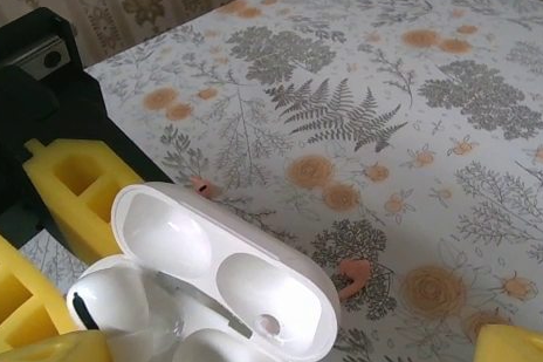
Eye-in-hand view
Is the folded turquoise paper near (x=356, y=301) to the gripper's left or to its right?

not in this picture

Looking at this frame, should the TCP go left to align with the coral-pink bud near (x=354, y=277)?

no

